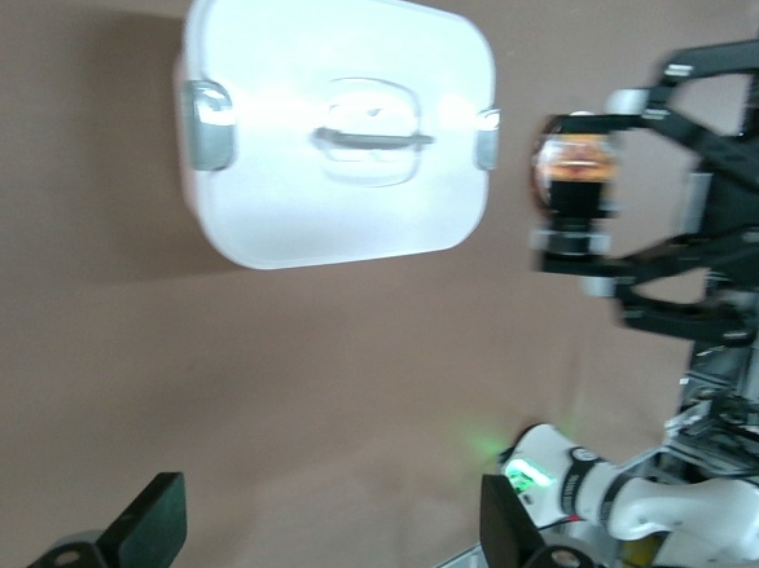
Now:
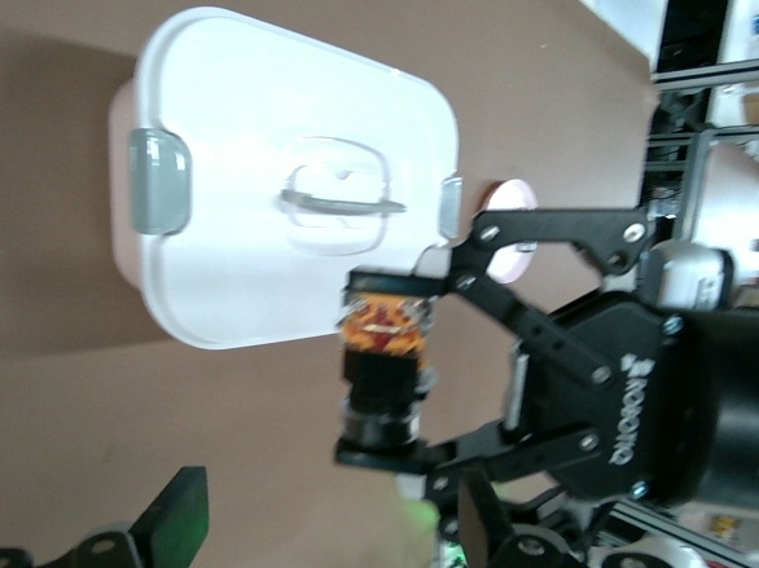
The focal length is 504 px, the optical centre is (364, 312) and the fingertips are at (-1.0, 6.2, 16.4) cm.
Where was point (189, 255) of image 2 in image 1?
[237, 187]
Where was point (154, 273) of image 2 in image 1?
[209, 203]
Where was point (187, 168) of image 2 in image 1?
[229, 112]
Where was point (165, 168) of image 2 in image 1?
[210, 113]
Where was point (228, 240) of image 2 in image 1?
[270, 174]
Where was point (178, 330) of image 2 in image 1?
[234, 253]
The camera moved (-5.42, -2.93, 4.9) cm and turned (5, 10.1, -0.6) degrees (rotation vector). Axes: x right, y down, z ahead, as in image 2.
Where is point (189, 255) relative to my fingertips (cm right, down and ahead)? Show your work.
Same point in image 1: (237, 187)
Lens distortion: small
Corrected for the turn = (237, 187) rotated by (-5, -10.1, 0.6) degrees = (142, 225)
Disparity in x = 142 - 189 = -47 px
Pixels from centre = 142 - 364 = -222 px
Depth = (focal length * move right - pixels from centre * move ahead) / disparity = (504 * (-5.42) - (-222) * 4.9) / (-47) = (-2731.68 - (-1087.8)) / (-47) = -1643.88 / (-47) = 35.0 cm
Right of the camera = (x - centre x) * depth / focal length = (189 - 364) * 35.0 / 504 = -12.2 cm
Down from the camera = (y - centre y) * depth / focal length = (255 - 312) * 35.0 / 504 = -4.0 cm
Offset = (right, down, depth) - fingertips = (-12.2, -4.0, 35.0) - (-1.0, 6.2, 16.4) = (-11.2, -10.2, 18.6) cm
Between the fingers? no
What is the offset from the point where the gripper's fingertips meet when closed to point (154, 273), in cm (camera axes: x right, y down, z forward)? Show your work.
Same point in image 1: (209, 203)
Lens distortion: small
Corrected for the turn = (209, 203) rotated by (-5, -10.1, 0.6) degrees = (109, 240)
Disparity in x = 109 - 154 = -45 px
Pixels from centre = 109 - 364 = -255 px
Depth = (focal length * move right - pixels from centre * move ahead) / disparity = (504 * (-5.42) - (-255) * 4.9) / (-45) = (-2731.68 - (-1249.5)) / (-45) = -1482.18 / (-45) = 32.9 cm
Right of the camera = (x - centre x) * depth / focal length = (154 - 364) * 32.9 / 504 = -13.7 cm
Down from the camera = (y - centre y) * depth / focal length = (273 - 312) * 32.9 / 504 = -2.5 cm
Offset = (right, down, depth) - fingertips = (-13.7, -2.5, 32.9) - (-1.0, 6.2, 16.4) = (-12.7, -8.7, 16.5) cm
Between the fingers? no
